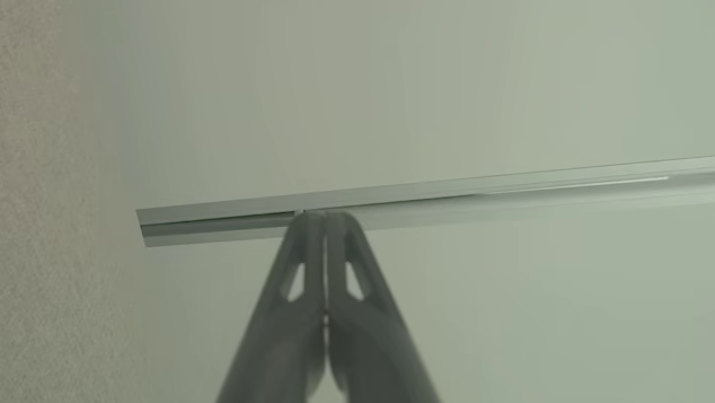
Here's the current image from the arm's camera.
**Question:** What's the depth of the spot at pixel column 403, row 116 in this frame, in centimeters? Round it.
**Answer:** Roughly 56 centimeters from the viewpoint.

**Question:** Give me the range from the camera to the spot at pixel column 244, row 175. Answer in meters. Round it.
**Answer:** Maybe 0.61 meters.

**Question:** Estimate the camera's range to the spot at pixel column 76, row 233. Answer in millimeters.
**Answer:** The depth is 289 millimeters.

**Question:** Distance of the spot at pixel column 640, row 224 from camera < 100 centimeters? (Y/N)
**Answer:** Y.

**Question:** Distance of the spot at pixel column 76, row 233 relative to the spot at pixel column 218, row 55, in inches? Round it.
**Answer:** Around 12 inches.

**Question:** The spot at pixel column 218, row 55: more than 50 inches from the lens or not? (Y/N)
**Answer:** N.

